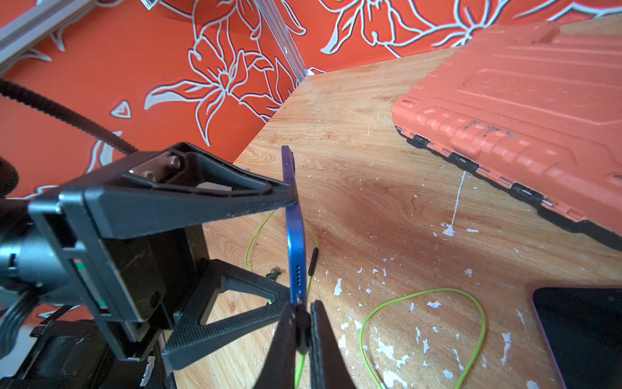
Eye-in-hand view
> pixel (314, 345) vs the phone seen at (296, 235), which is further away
The phone seen at (296, 235), by depth.
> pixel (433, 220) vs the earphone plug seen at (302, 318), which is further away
Pixel (433, 220), by depth.
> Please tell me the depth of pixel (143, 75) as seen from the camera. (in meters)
0.503 meters or so.
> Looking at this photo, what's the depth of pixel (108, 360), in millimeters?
Looks like 305 millimeters.
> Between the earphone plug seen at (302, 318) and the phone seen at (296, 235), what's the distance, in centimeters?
That's roughly 3.1 centimeters.
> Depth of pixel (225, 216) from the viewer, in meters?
Around 0.101 meters.
